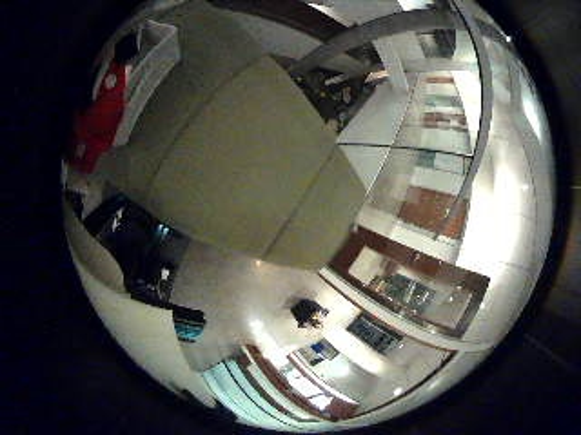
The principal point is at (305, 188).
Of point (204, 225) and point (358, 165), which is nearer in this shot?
point (204, 225)

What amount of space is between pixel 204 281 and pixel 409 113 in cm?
511.3

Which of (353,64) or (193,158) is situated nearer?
(193,158)

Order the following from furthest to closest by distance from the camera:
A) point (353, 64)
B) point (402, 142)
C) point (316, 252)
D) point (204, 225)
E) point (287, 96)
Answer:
point (353, 64)
point (402, 142)
point (316, 252)
point (287, 96)
point (204, 225)

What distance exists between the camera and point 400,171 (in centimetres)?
246.6

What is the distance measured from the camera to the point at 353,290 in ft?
4.311

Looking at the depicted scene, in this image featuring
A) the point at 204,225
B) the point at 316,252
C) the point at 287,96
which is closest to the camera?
the point at 204,225

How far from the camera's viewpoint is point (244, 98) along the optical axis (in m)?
0.411

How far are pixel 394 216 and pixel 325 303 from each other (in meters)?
2.142

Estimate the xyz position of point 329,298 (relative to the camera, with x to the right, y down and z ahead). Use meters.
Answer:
(0.412, 2.164, 2.066)

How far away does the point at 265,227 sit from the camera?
57.3 cm

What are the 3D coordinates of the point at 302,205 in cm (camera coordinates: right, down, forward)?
(-2.7, 10.9, 67.4)

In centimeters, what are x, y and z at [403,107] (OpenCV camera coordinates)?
(265.9, -210.1, 293.4)

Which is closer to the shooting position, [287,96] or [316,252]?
[287,96]

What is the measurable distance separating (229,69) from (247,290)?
1.660m

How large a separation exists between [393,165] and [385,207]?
32.16 inches

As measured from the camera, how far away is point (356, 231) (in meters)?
1.908

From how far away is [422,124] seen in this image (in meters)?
3.378

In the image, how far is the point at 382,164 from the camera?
88.53 inches

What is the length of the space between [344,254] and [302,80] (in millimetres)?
5945

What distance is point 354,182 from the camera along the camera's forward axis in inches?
36.42

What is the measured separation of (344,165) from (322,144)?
0.736 ft

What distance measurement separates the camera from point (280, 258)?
2.160 feet
